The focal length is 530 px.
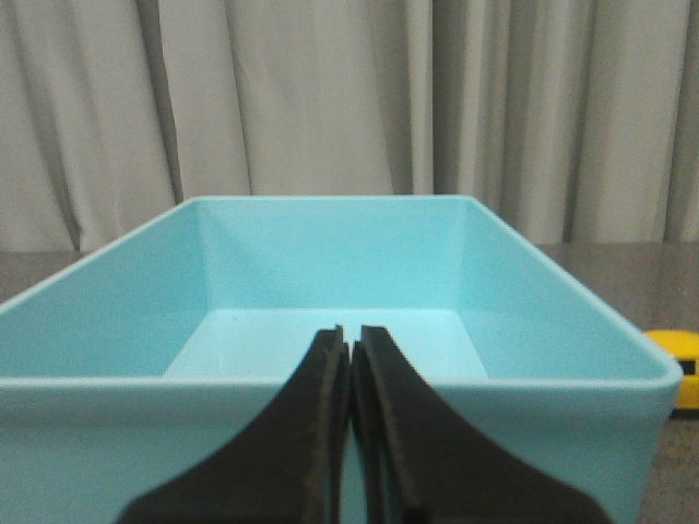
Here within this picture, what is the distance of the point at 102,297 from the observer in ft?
0.933

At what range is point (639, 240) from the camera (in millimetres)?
722

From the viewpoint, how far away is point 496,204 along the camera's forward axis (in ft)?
2.423

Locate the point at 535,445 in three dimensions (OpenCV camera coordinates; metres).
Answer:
(0.055, 0.061, 0.159)

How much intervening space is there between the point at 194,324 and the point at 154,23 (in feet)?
1.272

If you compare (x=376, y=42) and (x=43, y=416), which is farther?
(x=376, y=42)

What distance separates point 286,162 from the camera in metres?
0.671

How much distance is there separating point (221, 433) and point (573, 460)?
0.105m

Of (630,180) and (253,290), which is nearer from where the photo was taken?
(253,290)

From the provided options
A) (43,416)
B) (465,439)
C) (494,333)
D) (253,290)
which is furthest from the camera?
(253,290)

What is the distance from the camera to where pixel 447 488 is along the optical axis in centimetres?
6.2

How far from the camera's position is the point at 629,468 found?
0.162 m

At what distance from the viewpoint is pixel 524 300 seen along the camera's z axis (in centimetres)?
29.0

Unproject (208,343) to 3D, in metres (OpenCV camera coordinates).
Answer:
(-0.109, 0.081, 0.411)

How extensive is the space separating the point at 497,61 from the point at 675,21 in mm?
216

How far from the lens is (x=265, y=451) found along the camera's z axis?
7.0 cm

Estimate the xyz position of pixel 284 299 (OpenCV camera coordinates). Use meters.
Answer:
(-0.058, 0.054, 0.470)

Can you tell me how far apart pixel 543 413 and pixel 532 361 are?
0.124m

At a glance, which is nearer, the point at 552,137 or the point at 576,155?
the point at 552,137

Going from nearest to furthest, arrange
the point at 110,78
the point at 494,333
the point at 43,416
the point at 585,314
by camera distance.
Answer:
1. the point at 43,416
2. the point at 585,314
3. the point at 494,333
4. the point at 110,78

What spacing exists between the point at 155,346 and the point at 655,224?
0.653 m

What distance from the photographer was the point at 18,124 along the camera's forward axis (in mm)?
648

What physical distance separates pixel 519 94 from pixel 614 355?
0.570 m
